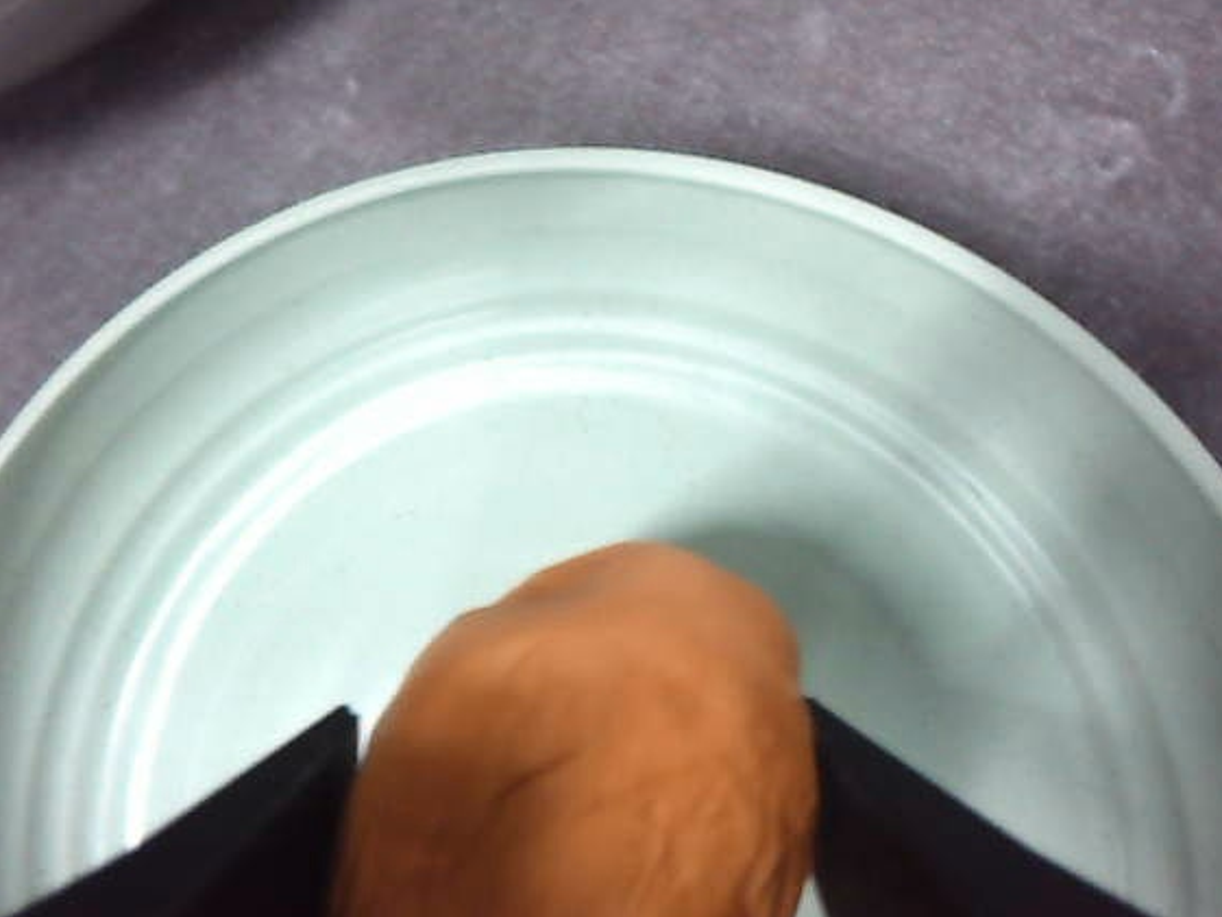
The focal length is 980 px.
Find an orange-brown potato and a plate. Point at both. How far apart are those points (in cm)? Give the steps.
Orange-brown potato: at (580, 824), depth ≈ 8.6 cm
Plate: at (458, 373), depth ≈ 15.2 cm
Difference across the image ≈ 5.1 cm
Depth difference = 15.2 - 8.6 = 6.6 cm
Straight-line distance = √(difference across the image² + depth difference²) = √(5.1² + 6.6²) = 8.3 cm
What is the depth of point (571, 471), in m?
0.151
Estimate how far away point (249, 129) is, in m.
0.175
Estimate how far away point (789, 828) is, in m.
0.094
